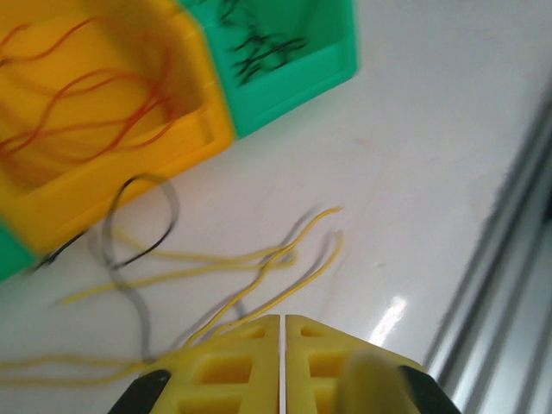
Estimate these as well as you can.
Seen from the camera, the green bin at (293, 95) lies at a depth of 22.7 centimetres.
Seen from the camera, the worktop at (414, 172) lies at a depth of 27.0 centimetres.
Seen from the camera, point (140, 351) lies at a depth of 17.9 centimetres.
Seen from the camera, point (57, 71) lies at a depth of 22.9 centimetres.
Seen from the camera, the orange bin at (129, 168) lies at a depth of 17.4 centimetres.
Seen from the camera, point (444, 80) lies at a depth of 32.5 centimetres.
